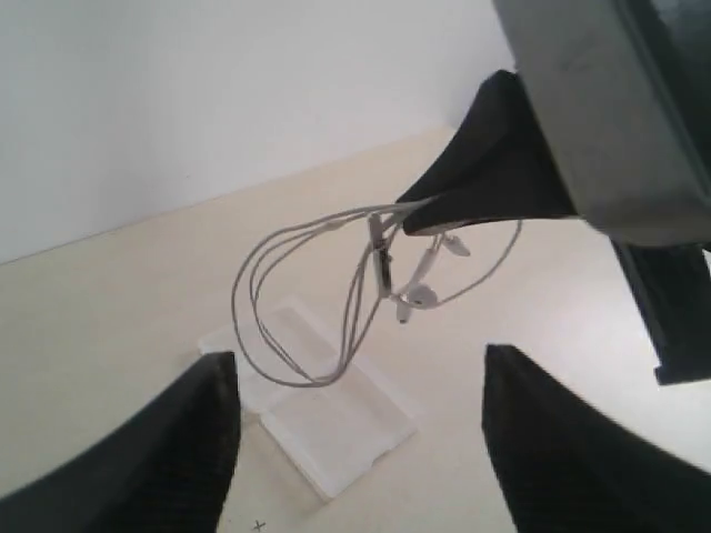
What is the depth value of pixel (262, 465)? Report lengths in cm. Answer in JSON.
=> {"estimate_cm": 42.4}
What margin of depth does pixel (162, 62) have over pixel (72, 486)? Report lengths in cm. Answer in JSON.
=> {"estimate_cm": 49.1}
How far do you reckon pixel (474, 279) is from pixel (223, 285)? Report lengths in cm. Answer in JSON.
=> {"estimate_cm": 29.4}
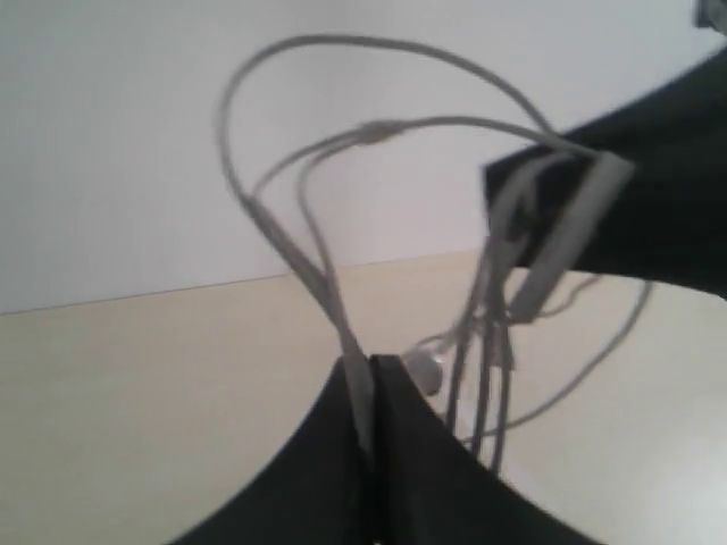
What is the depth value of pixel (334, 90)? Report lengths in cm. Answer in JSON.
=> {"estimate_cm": 59.6}
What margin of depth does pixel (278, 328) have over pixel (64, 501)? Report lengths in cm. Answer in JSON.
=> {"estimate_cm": 21.0}
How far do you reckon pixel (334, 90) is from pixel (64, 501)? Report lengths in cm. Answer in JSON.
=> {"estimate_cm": 44.2}
